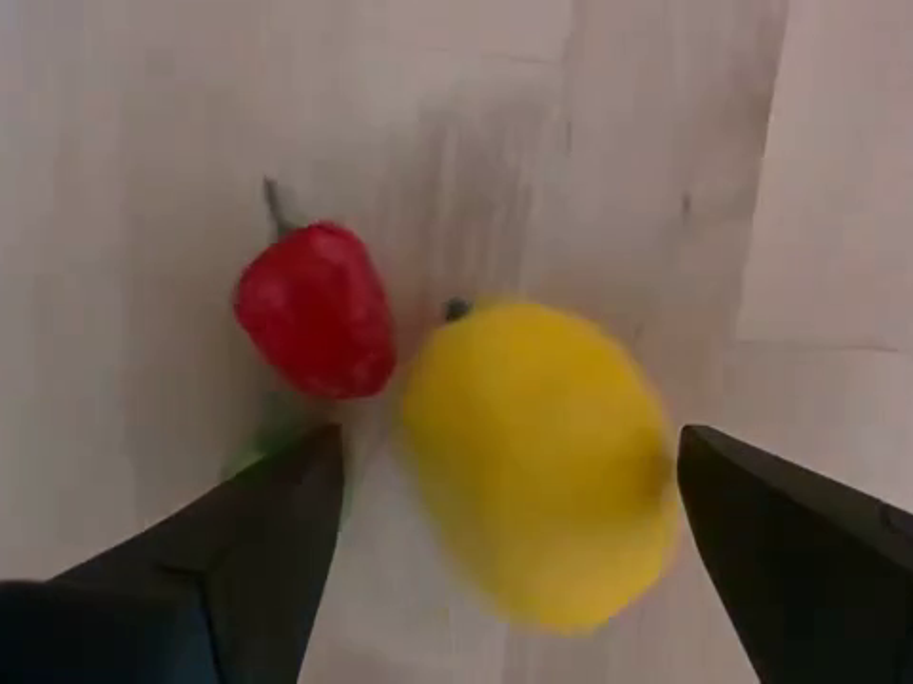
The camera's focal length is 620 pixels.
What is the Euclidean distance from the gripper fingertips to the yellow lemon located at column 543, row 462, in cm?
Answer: 0.6cm
